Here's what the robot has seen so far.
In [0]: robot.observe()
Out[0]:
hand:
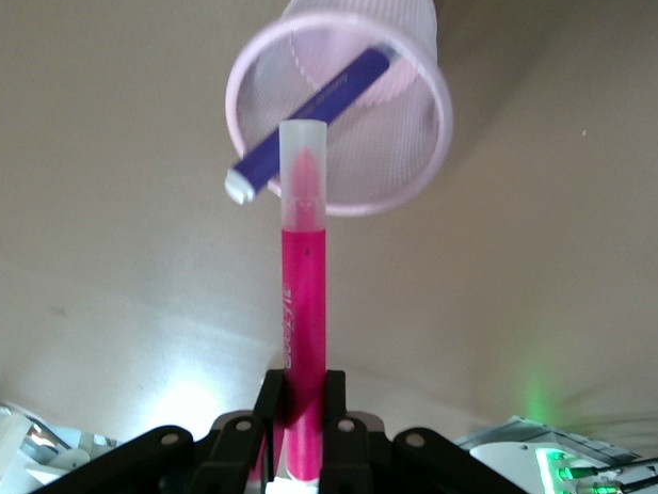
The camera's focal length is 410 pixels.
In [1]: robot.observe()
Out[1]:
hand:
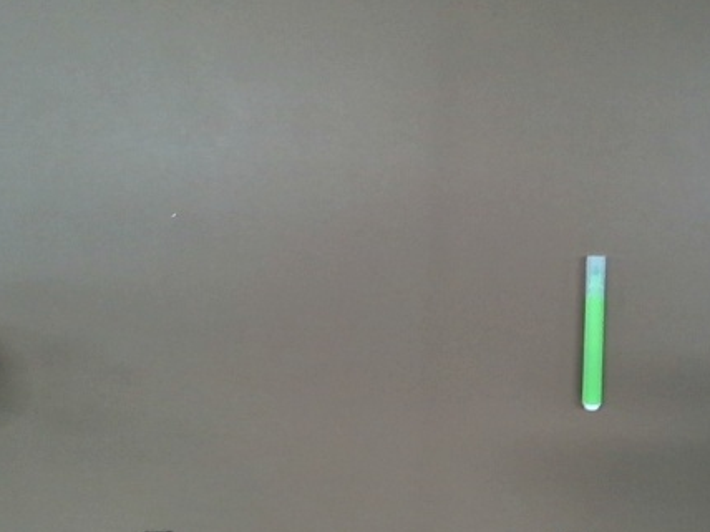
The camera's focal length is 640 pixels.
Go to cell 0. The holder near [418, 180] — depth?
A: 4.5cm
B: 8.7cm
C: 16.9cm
C
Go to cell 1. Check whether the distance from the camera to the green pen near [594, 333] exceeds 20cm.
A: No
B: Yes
B
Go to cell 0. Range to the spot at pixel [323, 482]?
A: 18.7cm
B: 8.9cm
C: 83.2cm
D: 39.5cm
B
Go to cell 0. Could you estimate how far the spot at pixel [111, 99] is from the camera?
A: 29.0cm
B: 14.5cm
A
